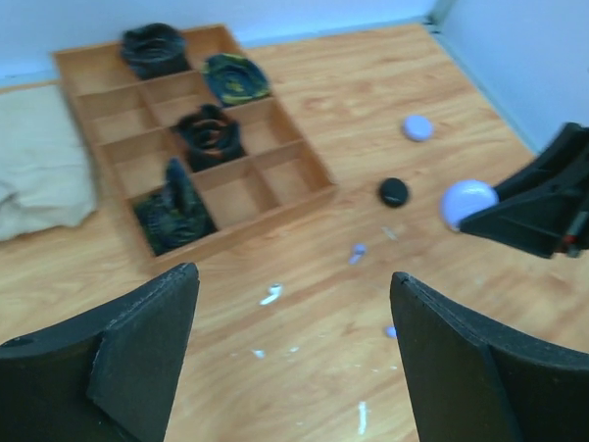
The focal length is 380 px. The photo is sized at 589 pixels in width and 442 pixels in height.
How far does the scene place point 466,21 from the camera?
0.850 m

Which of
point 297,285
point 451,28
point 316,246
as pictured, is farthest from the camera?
point 451,28

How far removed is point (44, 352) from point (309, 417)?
1.330ft

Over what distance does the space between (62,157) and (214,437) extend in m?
0.368

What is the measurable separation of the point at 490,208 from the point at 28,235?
496 millimetres

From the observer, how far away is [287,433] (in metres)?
0.402

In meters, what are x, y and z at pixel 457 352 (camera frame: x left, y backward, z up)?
(-0.037, -0.087, -0.030)

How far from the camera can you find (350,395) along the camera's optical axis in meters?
0.435

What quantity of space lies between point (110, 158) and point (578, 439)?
20.82 inches

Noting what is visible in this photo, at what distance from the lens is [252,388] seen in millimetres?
416

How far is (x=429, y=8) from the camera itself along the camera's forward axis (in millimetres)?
879

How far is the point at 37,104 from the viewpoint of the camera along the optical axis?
0.500m

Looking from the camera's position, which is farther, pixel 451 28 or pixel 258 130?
pixel 451 28

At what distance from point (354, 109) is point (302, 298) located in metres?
0.357

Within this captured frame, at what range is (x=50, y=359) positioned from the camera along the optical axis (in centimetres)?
6.1

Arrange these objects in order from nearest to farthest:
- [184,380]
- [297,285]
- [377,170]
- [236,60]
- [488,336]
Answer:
[488,336], [184,380], [297,285], [236,60], [377,170]

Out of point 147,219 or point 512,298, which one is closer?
point 147,219

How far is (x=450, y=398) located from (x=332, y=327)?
39.0cm

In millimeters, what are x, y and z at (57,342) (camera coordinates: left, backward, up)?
(46, -72, -23)

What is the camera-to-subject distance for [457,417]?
0.086 m

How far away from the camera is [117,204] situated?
1.586 ft

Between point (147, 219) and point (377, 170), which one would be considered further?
point (377, 170)

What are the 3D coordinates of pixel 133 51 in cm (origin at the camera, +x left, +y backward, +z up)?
(22.2, -52.7, 23.4)
